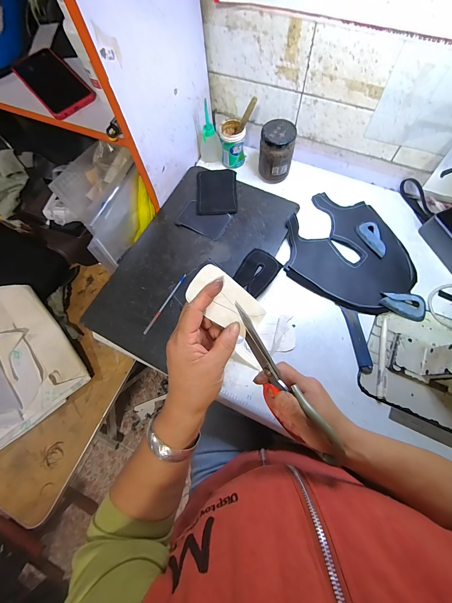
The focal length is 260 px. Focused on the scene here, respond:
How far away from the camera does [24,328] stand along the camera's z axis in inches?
27.50

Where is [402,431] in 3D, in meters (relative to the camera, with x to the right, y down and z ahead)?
(0.268, 0.197, 0.402)

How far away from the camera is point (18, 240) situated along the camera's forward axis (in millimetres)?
689

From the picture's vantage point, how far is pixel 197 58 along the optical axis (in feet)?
1.56

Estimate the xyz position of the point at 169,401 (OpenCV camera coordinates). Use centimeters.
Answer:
(-5.8, 10.1, 26.7)

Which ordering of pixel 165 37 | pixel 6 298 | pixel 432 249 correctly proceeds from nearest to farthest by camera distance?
pixel 165 37 → pixel 432 249 → pixel 6 298

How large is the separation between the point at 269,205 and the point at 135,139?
0.26 meters

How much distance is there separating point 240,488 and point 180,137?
57.6 cm

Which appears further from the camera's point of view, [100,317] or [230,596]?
[100,317]

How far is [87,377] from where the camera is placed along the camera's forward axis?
67.2 cm

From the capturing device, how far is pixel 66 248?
581mm

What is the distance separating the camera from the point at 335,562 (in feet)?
0.68

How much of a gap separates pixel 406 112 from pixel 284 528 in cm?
60.4

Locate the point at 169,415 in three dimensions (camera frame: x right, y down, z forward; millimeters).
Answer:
(-57, 114, 264)

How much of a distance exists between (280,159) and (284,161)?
11mm

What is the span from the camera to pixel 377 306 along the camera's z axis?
17.97 inches

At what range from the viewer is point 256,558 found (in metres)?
0.20

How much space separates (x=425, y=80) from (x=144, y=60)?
1.350 ft

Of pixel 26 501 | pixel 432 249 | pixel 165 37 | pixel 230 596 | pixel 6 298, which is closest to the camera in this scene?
pixel 230 596

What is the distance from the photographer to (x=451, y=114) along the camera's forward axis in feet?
1.35

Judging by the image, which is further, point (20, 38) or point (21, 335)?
point (21, 335)

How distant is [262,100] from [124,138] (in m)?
0.30

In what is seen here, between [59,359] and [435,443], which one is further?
[59,359]
